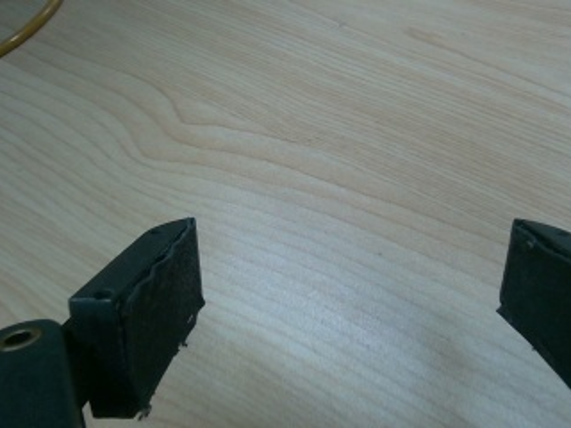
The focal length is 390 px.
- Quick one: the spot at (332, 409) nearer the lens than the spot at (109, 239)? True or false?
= true
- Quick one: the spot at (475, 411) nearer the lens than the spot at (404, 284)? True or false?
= true
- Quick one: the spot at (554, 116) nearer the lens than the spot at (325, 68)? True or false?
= true
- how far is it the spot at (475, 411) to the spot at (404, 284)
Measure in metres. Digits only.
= 0.049
